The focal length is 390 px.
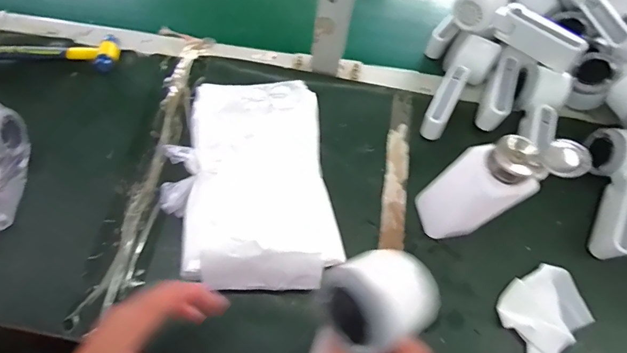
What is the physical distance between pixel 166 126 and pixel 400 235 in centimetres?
34.3

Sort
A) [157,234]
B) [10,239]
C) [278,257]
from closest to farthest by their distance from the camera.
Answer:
[278,257] < [157,234] < [10,239]

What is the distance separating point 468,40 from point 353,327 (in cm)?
46.0

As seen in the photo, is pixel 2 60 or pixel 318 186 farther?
pixel 2 60

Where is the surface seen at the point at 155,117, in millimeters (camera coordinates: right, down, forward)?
(-221, -82, 521)

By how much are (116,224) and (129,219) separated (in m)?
0.016

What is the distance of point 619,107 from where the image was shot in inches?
20.50

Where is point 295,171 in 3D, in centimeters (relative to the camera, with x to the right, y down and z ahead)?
(-2.4, -0.5, 46.3)

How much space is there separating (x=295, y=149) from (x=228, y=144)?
8.1 centimetres

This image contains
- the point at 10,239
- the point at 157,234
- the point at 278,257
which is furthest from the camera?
the point at 10,239

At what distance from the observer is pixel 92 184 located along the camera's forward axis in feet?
1.771

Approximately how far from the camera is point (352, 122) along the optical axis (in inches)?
21.29

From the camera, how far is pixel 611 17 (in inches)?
21.29

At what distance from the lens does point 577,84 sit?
543 mm

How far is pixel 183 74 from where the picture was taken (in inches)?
21.82

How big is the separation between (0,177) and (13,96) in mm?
148

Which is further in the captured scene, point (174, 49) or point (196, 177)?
point (174, 49)

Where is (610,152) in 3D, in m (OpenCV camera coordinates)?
(0.367, -0.029, 0.525)

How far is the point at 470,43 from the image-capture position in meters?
0.559

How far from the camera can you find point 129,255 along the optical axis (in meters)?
0.437

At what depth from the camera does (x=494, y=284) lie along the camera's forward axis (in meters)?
0.469

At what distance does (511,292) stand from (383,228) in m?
0.157

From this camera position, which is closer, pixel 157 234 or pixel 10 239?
pixel 157 234
